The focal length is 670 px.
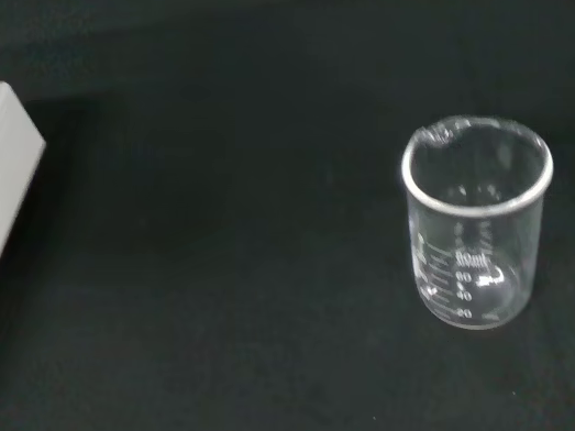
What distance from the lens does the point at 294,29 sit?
1.562 ft

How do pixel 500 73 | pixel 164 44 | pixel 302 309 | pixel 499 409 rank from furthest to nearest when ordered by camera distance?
pixel 164 44 → pixel 500 73 → pixel 302 309 → pixel 499 409

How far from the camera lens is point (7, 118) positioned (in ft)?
1.269

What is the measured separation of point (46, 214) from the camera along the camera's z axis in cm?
38.8

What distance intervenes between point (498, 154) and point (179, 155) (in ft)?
0.657

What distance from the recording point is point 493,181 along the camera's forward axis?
11.01 inches

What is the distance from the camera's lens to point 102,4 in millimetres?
555

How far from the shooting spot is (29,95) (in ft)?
1.579

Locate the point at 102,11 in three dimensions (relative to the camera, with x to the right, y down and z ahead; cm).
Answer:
(-14.9, -16.5, 54.7)

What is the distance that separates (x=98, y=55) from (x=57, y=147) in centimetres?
10.3

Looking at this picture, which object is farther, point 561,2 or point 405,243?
point 561,2

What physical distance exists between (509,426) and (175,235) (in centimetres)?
18.9

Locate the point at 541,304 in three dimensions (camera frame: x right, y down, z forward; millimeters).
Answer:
(109, 38, 287)

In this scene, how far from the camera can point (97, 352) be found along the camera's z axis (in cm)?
31.5

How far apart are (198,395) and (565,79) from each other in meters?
0.268

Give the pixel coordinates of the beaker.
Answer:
(477,223)

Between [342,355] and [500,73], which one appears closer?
[342,355]

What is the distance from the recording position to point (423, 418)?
26.3 centimetres
